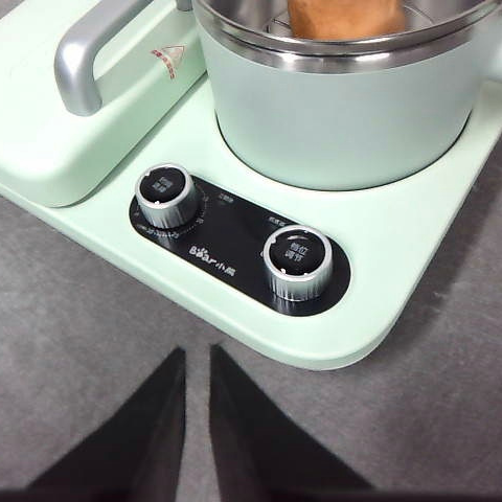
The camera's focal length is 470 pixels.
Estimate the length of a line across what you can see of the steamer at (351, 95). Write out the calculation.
True size ≈ 13.6 cm
Endpoints: (213, 95), (478, 95)
Size in pixels = 478 − 213 = 265 px
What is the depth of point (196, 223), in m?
0.268
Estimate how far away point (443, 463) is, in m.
0.234
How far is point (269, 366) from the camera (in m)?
0.276
